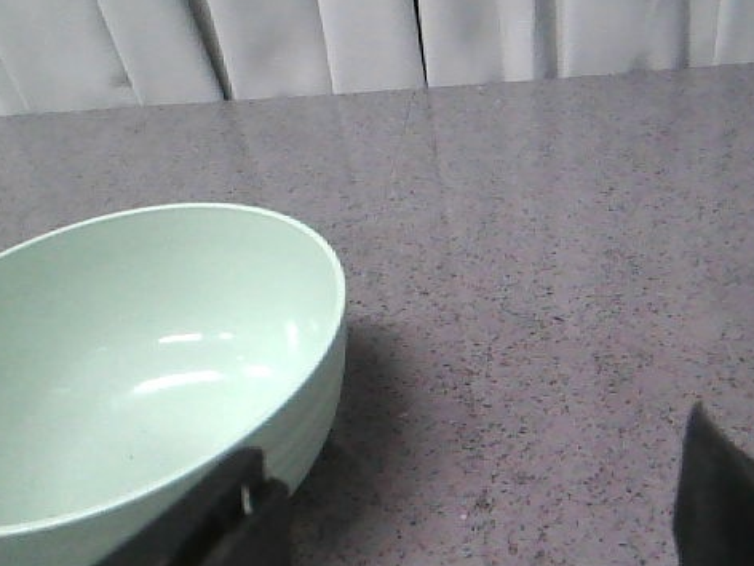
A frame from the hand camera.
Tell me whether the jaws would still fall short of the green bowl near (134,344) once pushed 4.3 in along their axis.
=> yes
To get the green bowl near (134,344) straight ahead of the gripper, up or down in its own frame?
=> Move the gripper down.
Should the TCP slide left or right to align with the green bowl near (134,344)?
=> Should be left.
